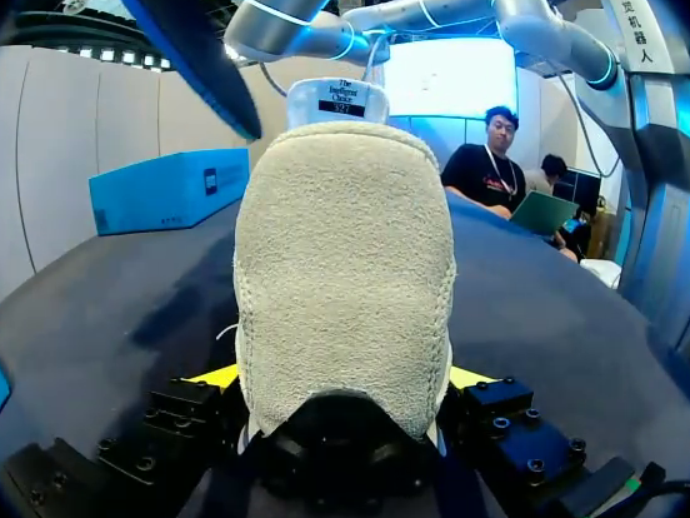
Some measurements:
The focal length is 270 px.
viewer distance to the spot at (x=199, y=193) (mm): 445
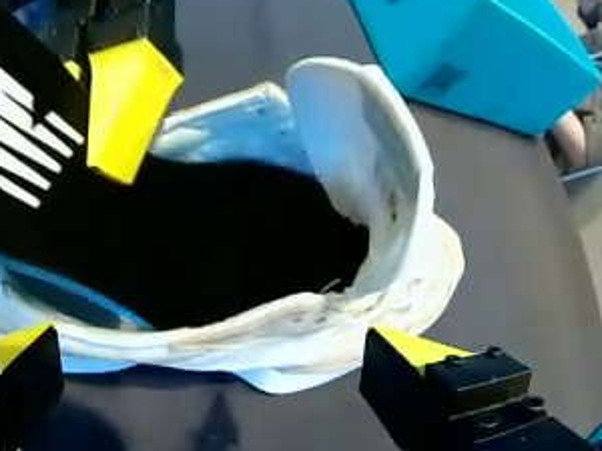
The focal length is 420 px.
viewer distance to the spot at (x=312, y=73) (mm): 127
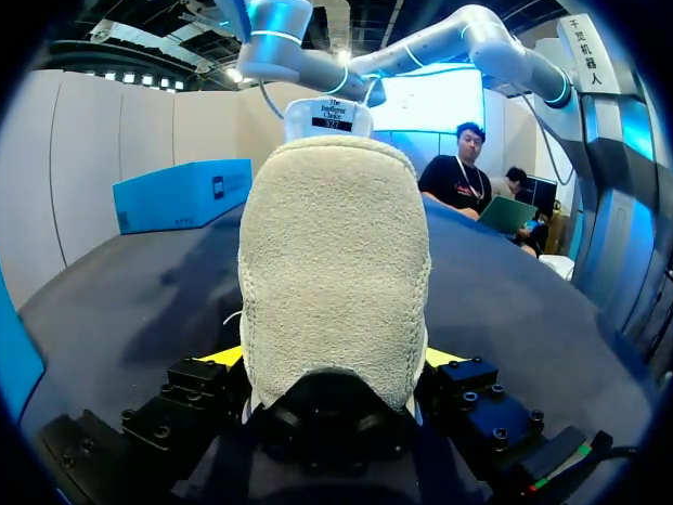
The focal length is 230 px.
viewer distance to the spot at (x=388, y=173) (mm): 76
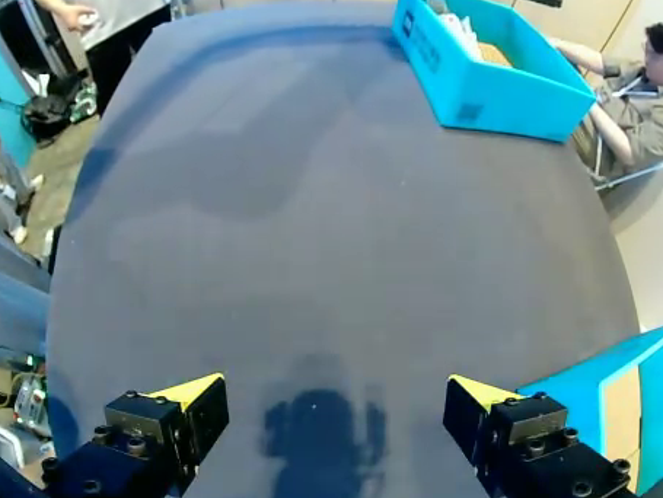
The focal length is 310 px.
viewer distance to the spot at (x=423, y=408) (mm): 293
